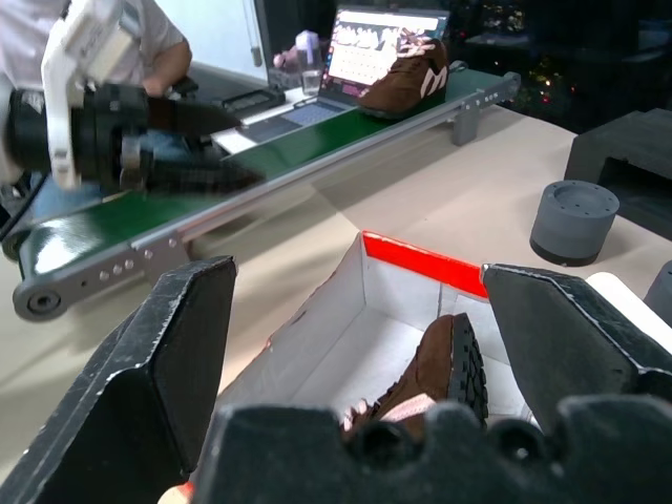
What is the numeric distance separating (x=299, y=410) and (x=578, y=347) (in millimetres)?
49

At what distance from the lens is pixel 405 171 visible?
1.871ft

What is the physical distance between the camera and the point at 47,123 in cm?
23.7

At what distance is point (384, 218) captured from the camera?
0.490 m

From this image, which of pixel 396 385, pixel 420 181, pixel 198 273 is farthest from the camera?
pixel 420 181

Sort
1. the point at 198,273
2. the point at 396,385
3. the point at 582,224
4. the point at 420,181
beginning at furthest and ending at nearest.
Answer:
the point at 420,181 → the point at 582,224 → the point at 396,385 → the point at 198,273

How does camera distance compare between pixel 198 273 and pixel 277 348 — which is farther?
pixel 277 348

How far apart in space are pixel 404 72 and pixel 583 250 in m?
0.310

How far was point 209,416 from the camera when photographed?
0.254 ft

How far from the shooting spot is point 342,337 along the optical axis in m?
0.350

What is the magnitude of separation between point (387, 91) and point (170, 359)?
0.530 metres

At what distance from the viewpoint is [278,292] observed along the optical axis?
1.357 ft

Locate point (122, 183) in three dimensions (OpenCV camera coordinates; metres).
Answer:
(-0.138, -0.046, 0.274)

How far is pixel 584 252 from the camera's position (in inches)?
15.26

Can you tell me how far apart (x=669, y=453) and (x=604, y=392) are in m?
0.017

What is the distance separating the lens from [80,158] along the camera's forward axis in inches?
9.98

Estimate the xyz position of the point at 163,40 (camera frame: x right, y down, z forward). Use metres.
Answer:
(-0.379, -0.481, 0.932)

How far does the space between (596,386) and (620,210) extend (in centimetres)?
46.8

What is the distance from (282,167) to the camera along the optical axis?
0.466m

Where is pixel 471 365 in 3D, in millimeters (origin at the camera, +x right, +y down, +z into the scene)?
(86, 69, 249)

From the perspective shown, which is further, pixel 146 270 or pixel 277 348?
pixel 146 270

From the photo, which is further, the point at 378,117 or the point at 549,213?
the point at 378,117

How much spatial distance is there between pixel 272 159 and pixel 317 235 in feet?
0.339
